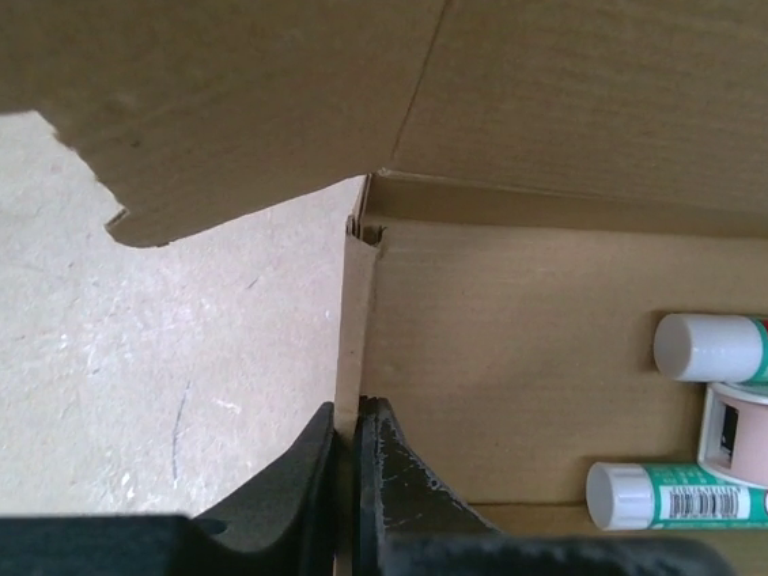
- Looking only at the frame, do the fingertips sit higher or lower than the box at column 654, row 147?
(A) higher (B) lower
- (B) lower
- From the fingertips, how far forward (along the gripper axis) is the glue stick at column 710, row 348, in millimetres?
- 18 millimetres.
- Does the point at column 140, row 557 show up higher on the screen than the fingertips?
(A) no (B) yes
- (A) no
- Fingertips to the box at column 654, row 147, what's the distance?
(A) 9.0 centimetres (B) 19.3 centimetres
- (A) 9.0 centimetres
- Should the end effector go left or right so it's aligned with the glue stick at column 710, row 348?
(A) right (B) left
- (A) right
